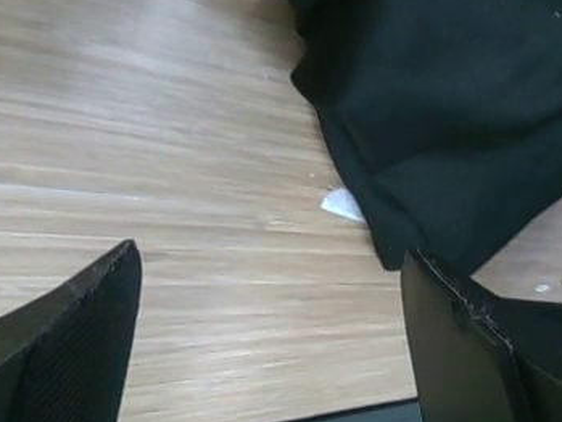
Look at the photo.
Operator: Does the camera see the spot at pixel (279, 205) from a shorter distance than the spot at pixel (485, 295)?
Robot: no
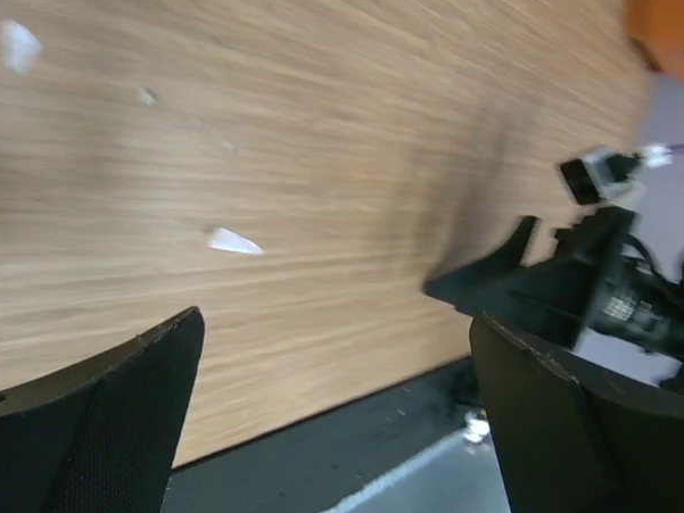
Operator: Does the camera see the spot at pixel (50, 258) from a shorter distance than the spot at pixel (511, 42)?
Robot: yes
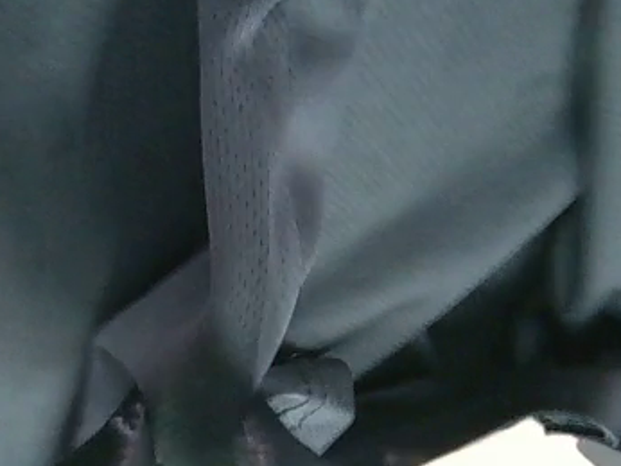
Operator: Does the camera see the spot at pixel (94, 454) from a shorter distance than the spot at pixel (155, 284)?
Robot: yes
